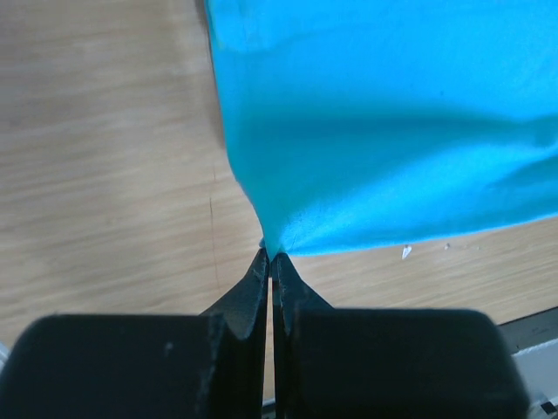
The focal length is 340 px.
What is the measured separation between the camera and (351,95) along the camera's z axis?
0.676 ft

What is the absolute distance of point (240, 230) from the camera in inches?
9.95

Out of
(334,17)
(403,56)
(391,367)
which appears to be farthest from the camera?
(403,56)

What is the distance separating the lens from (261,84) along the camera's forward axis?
0.621 ft

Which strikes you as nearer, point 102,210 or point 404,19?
point 404,19

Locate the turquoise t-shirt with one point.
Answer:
(384, 122)

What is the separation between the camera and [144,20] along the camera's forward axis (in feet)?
0.519

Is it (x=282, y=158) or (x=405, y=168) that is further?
(x=405, y=168)

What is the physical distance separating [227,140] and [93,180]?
81 millimetres

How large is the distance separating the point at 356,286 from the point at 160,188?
0.213 metres

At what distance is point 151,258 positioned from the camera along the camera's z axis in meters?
0.247

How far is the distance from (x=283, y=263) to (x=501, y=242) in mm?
333

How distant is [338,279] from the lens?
0.323 m

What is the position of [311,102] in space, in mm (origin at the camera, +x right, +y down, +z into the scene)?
(19, -64, 203)

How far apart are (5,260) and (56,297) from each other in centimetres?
4.4

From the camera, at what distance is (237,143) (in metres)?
0.207

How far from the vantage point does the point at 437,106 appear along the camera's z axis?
8.90 inches

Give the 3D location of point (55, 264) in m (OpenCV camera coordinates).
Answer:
(-0.151, 0.036, 0.229)
